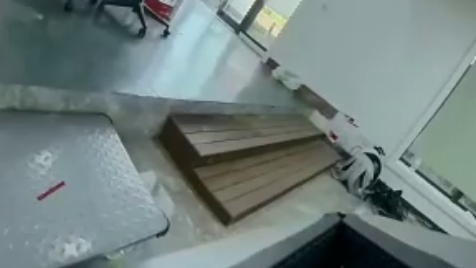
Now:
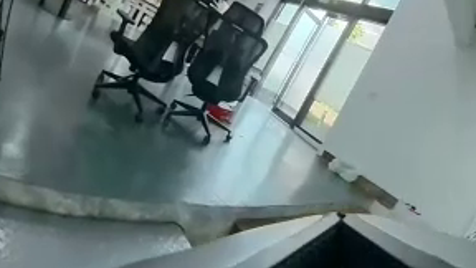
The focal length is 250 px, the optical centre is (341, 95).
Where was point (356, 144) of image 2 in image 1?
[302, 54]
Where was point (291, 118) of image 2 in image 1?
[237, 23]
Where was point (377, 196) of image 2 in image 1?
[318, 105]
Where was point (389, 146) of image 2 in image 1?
[335, 60]
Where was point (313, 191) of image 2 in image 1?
[255, 94]
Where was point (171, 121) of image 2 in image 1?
[104, 12]
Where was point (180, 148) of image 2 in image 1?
[114, 40]
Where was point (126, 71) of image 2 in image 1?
out of view
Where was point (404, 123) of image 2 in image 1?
[353, 38]
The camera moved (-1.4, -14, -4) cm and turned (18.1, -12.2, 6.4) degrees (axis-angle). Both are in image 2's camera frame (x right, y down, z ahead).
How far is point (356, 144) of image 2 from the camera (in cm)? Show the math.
Same point in image 1: (302, 54)
Lens distortion: small
Without the rotation = (302, 54) rotated by (-18.1, 12.2, -6.4) degrees = (356, 135)
Parallax in y = 135 - 144 = -9 px, too small to triangulate
Depth ≈ 356.3 cm
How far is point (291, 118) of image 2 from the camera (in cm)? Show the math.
Same point in image 1: (237, 23)
Lens distortion: too large to triangulate
Depth ≈ 482.8 cm
